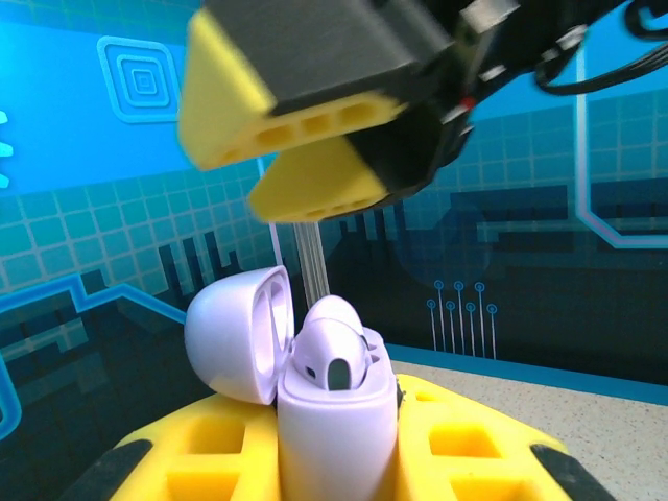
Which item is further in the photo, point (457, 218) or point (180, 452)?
point (457, 218)

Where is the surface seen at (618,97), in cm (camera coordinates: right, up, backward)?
(37.1, 19.8, -52.3)

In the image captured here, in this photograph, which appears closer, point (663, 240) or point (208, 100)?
point (208, 100)

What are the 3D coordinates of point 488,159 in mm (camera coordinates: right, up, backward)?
(242, 142, -633)

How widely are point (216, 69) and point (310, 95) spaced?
2.6 centimetres

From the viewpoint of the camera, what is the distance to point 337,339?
66 millimetres

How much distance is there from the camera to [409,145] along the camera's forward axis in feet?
0.58

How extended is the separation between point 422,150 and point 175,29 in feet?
2.05

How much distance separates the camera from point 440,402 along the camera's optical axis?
0.241 feet

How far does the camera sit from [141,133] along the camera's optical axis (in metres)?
0.59

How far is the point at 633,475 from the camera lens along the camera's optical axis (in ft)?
1.44

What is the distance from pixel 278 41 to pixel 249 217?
2.215ft

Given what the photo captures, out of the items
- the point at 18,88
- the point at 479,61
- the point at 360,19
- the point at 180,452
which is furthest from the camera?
the point at 18,88

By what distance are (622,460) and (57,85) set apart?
80.9 cm

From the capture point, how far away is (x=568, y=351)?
64.4cm

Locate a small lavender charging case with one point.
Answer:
(336, 418)

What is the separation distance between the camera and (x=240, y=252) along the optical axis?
738 mm

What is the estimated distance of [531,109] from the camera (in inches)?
22.90
